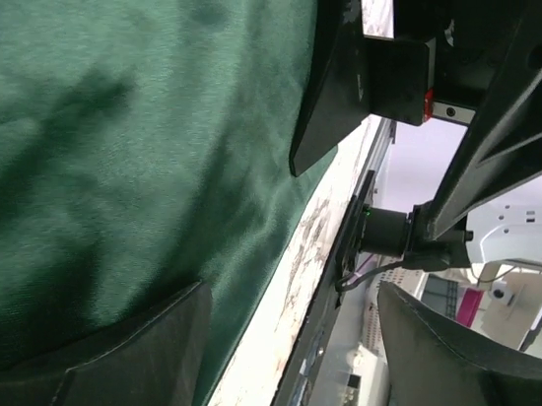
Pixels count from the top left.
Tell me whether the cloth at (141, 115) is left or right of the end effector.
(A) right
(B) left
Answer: B
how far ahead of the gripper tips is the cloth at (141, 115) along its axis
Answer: 12 mm
